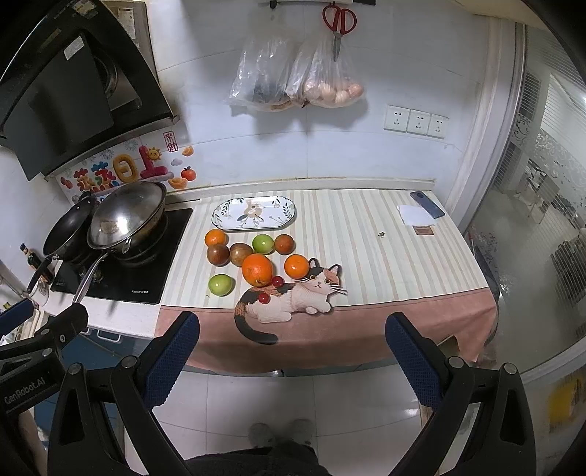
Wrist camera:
Prompt: If someone wrongly assumed the phone at (x=420, y=197) and the green apple at (x=220, y=285) were equally far from the camera, would they underestimate or overestimate how big the phone at (x=420, y=197) is compared with the green apple at (x=220, y=285)? Answer in JSON.
Response: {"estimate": "underestimate"}

Prompt: Raising the minimum range of a depth filter until one of the phone at (x=420, y=197) or the orange at (x=257, y=266) is dropped, which goes first? Answer in JSON.
Response: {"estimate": "the orange"}

Prompt: Would the phone at (x=420, y=197) mostly fit inside a crop of the image's right half? Answer in JSON.
Response: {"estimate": "yes"}

Prompt: Using pixel coordinates with the origin at the top-left corner, does the phone at (x=420, y=197) have a larger x value than the green apple at (x=220, y=285)? Answer in JSON.
Response: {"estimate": "yes"}

